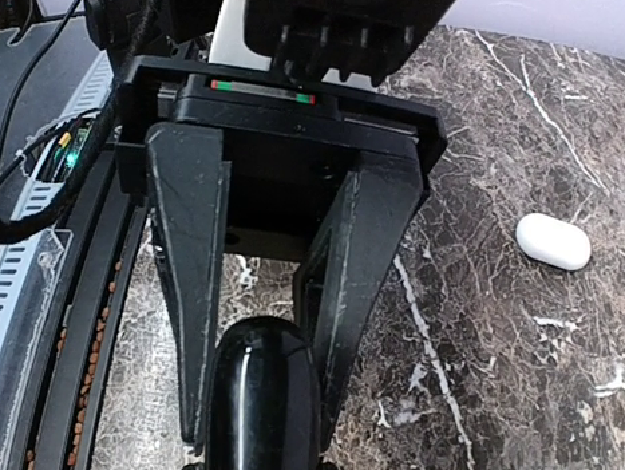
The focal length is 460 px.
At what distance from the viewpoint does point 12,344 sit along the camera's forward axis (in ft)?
0.89

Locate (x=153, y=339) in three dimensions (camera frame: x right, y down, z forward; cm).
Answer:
(-10.5, 7.0, 28.7)

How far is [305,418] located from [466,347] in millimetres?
245

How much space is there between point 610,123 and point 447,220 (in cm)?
29.4

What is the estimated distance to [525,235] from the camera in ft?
1.10

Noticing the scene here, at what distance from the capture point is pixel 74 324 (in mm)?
289

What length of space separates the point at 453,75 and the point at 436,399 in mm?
359

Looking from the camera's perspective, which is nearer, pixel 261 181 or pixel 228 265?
pixel 261 181

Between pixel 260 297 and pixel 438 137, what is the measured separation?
202 mm

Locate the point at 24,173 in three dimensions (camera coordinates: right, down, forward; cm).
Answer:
(-26.7, -6.1, 36.8)

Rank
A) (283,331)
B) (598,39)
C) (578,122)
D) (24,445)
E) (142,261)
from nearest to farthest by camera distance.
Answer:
(283,331)
(24,445)
(142,261)
(578,122)
(598,39)

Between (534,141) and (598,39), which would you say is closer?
(534,141)

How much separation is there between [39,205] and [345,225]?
0.34 m

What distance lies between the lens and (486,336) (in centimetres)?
30.1

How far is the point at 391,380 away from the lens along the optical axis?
0.922 feet

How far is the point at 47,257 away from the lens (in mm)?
314

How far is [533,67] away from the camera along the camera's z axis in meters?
0.51

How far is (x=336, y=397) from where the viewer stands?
107 mm

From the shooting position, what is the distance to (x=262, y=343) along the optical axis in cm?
8.5

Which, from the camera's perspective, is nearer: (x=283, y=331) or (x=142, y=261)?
(x=283, y=331)

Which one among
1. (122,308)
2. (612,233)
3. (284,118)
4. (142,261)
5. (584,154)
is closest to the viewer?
(284,118)

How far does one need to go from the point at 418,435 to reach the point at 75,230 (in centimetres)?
29.6

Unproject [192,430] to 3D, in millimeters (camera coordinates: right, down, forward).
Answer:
(-27, 45, 97)
